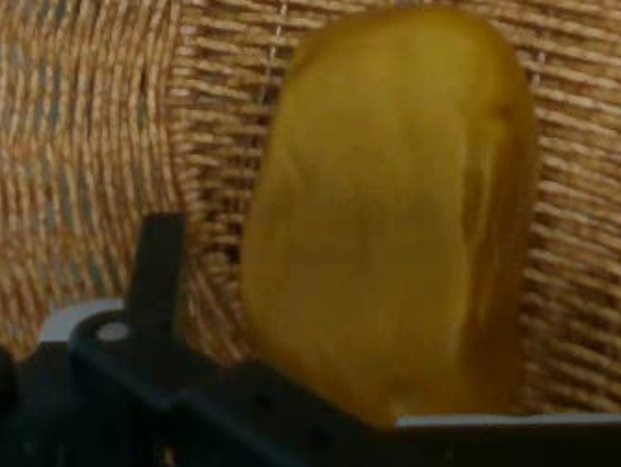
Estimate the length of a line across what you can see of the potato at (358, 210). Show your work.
Real size ≈ 5.5 cm
Edge pixels: (252, 202), (526, 225)
Size in pixels = sqrt((526 - 252)^2 + (225 - 202)^2) = 275 px
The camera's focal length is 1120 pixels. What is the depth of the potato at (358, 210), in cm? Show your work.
Distance from the camera = focal length * real size / size in pixels = 1120 * 5.5 / 275 = 22.4 cm
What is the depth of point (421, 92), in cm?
21.6
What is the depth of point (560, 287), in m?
0.25
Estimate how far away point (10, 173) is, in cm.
25.6
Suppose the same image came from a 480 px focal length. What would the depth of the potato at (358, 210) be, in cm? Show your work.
Distance from the camera = focal length * real size / size in pixels = 480 * 5.5 / 275 = 9.6 cm
